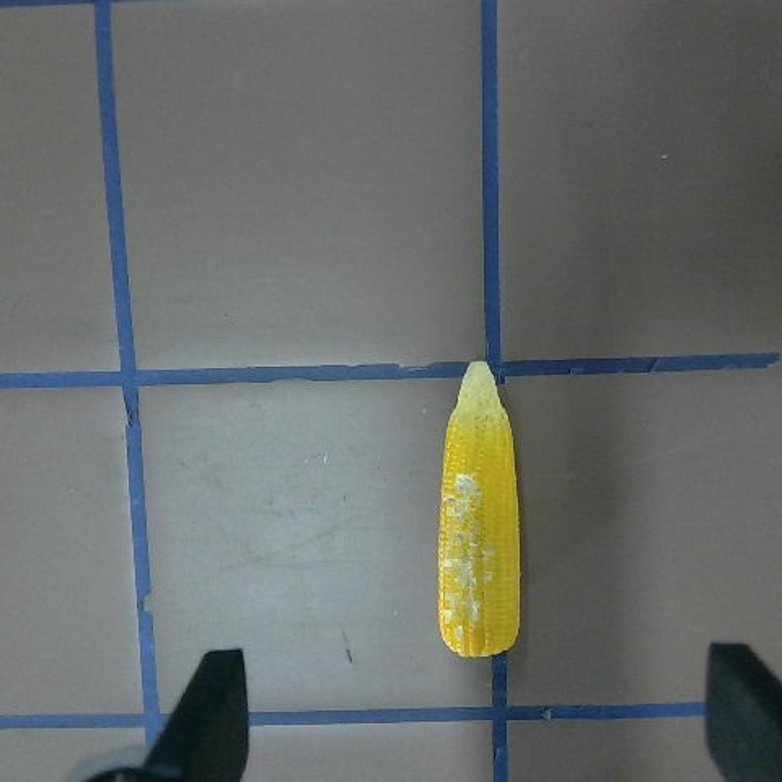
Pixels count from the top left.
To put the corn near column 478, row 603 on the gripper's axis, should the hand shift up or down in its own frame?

Shift down.

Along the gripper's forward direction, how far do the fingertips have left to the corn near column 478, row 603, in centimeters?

The corn near column 478, row 603 is 30.6 cm ahead.

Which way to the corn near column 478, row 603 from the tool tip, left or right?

Should be right.

